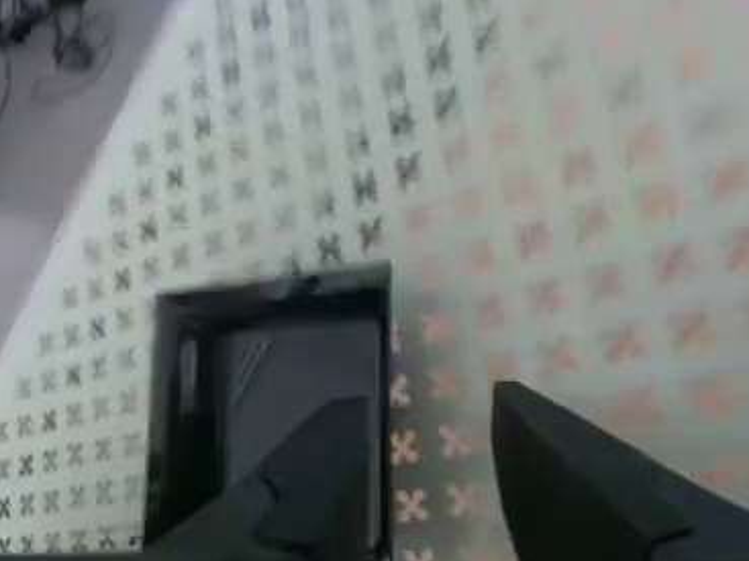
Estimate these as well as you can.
the square plate seen at (280, 376) approach depth from the jaw tips = 3.0 cm
gripper lateral delta to the square plate seen at (280, 376) = 2.8 cm left
